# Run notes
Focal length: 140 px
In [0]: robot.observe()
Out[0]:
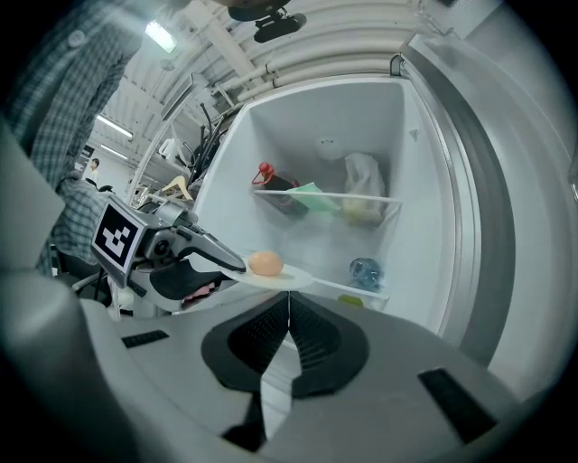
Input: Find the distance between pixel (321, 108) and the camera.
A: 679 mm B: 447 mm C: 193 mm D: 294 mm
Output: D
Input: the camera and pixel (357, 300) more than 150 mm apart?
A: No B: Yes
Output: B
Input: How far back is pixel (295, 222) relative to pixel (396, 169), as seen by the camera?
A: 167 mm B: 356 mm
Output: B
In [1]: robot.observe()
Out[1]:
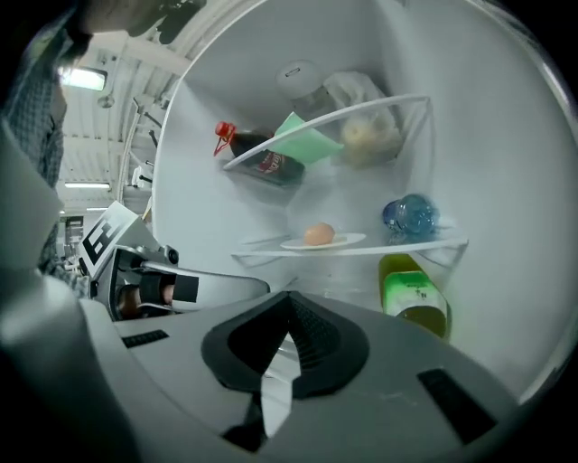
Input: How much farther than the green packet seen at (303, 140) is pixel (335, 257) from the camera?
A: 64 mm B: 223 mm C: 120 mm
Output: B
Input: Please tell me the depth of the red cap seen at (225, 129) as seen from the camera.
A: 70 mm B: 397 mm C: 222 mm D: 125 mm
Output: C
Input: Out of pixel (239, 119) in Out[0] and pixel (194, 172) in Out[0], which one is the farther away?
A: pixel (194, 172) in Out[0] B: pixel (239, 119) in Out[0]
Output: A
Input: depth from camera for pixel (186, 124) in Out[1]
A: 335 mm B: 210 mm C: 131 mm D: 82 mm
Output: B
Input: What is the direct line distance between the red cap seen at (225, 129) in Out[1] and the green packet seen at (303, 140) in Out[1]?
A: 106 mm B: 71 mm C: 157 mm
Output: C
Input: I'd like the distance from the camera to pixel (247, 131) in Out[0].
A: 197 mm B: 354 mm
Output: B
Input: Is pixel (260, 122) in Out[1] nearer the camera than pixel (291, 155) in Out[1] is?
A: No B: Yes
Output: A
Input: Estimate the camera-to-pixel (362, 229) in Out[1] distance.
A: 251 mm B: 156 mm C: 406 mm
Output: C
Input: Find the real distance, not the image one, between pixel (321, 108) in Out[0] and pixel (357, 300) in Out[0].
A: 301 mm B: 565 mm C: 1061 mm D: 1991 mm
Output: B
